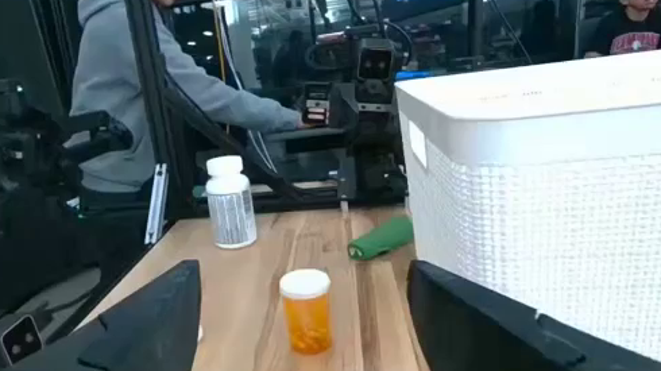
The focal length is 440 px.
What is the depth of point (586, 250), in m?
0.216
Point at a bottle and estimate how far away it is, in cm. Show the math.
Location: (227, 188)
Endpoints: (222, 156), (237, 247)
Span in the image = sqrt((237 - 222)^2 + (247 - 156)^2) = 92 px
Physical span: about 13.7 cm
Distance from the camera = focal length * physical span / span in the image = 440 * 13.7 / 92 = 65.5 cm
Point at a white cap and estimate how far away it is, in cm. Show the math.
Location: (305, 283)
Endpoints: (279, 284), (329, 284)
Span in the image = 329 - 279 = 50 px
Physical span: about 4.4 cm
Distance from the camera = focal length * physical span / span in the image = 440 * 4.4 / 50 = 38.7 cm
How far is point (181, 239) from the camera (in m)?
0.718
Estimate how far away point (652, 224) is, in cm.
20.6
